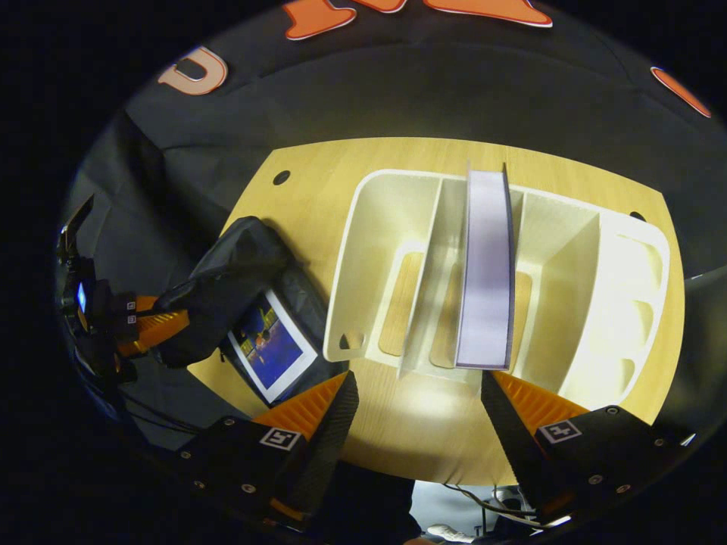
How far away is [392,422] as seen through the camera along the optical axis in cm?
32.1

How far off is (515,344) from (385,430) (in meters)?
0.263

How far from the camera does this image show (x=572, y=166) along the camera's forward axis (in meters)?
0.316

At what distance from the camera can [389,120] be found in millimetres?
431

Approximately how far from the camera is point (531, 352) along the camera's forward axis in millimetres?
262

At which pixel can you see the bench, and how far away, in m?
(316, 182), 0.552 m

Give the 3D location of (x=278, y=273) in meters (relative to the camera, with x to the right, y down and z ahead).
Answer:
(-0.157, 0.001, 0.427)

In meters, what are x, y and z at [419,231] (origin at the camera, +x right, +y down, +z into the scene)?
(0.081, -0.069, 0.343)

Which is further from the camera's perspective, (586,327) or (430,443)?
(430,443)

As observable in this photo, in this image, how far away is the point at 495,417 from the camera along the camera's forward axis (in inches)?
3.57

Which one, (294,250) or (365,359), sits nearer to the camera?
(365,359)

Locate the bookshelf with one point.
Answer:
(605,303)

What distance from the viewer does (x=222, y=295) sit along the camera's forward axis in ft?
1.005

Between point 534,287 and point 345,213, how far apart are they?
0.379 meters

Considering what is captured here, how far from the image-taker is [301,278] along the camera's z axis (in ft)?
1.414

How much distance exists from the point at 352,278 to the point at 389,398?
0.225 metres

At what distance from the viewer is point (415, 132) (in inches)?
17.91

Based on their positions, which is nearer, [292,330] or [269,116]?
[292,330]

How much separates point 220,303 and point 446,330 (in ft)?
1.122
